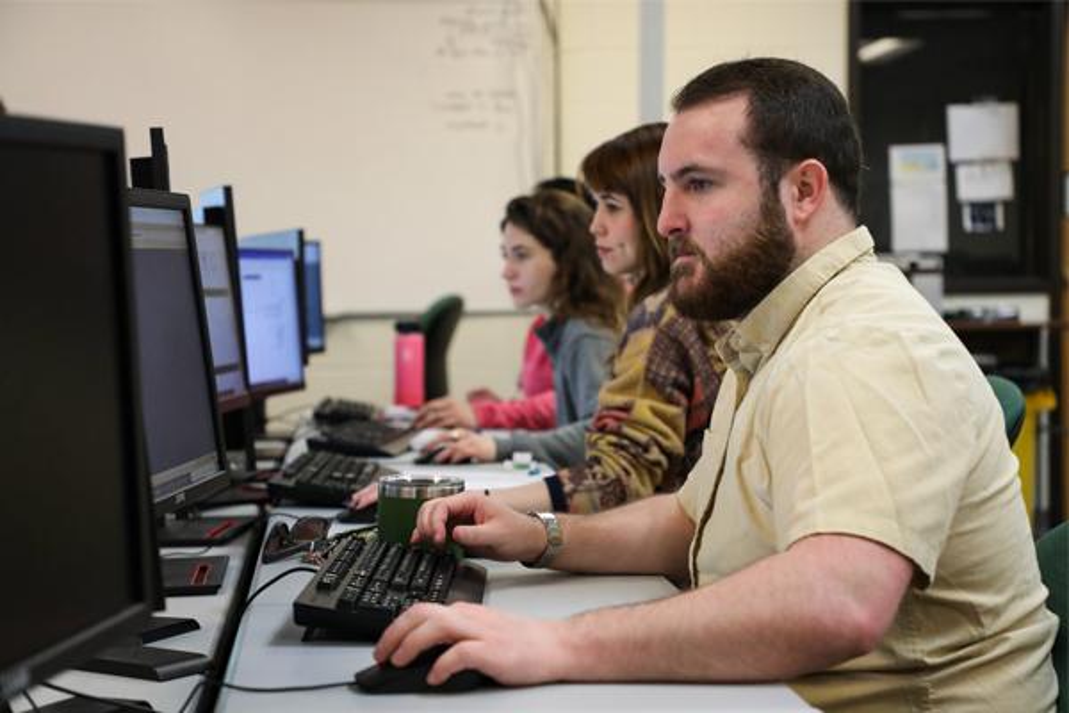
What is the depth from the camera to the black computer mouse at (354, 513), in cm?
187.2
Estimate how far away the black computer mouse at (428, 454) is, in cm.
259.0
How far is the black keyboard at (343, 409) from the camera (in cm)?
343.9
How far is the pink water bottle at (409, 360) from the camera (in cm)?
401.6
